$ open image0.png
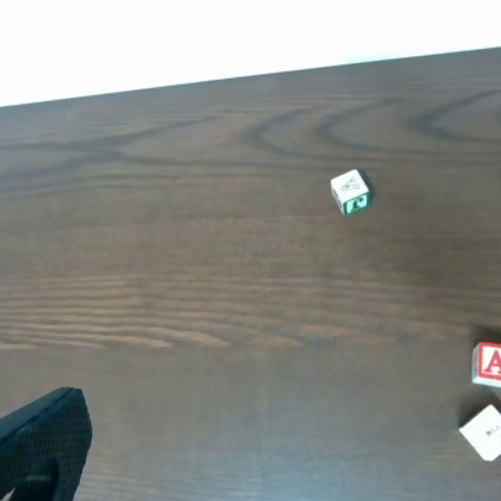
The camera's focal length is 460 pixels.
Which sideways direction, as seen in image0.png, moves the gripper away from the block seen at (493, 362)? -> left
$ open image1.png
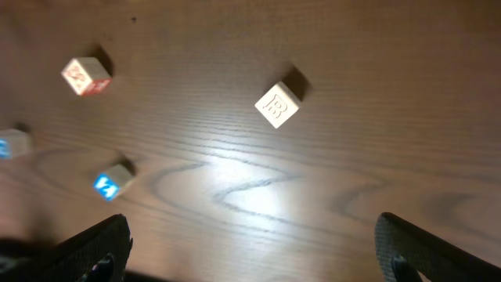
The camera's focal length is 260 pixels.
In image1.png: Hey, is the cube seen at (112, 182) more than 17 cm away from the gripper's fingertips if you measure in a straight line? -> yes
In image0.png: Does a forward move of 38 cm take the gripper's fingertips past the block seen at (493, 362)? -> yes
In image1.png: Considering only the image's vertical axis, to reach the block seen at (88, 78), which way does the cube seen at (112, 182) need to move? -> up
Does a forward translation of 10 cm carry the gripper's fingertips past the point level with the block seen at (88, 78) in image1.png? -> no
